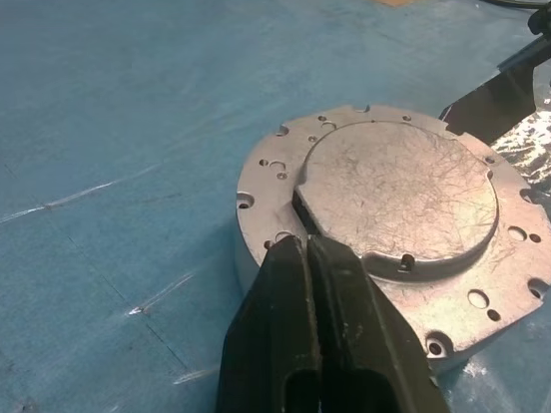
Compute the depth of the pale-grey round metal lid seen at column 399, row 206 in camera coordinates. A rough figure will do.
Approx. 12 cm.
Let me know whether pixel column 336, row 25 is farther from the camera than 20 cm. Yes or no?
Yes.
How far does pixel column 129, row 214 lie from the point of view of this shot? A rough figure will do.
Approx. 15 cm.
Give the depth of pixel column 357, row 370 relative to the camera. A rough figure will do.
Approx. 6 cm.
